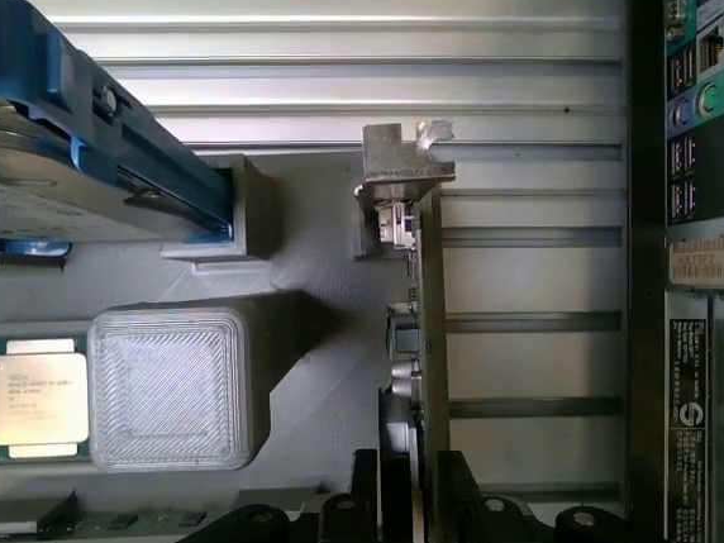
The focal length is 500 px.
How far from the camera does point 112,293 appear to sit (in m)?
0.223

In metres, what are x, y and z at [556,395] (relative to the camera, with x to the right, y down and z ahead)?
(0.090, 0.058, 0.229)

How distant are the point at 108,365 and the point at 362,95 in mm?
184

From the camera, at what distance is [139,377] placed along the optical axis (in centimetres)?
8.3

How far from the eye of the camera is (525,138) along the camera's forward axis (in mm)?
232

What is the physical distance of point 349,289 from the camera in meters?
0.225

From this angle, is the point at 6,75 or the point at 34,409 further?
the point at 34,409

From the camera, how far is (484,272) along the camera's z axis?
0.231m

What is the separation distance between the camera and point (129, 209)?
0.146 m

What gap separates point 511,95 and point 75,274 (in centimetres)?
21.6

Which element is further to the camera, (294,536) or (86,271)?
(86,271)

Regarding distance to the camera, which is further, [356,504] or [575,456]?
[575,456]

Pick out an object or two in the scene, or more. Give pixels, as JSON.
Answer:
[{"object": "gpu", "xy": [418, 346]}]

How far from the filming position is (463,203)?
23.1 cm

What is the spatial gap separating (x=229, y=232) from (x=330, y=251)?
0.051 metres

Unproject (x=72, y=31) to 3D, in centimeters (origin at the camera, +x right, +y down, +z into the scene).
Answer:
(-13.6, -11.3, 23.4)

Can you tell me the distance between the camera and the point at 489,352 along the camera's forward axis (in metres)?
0.230
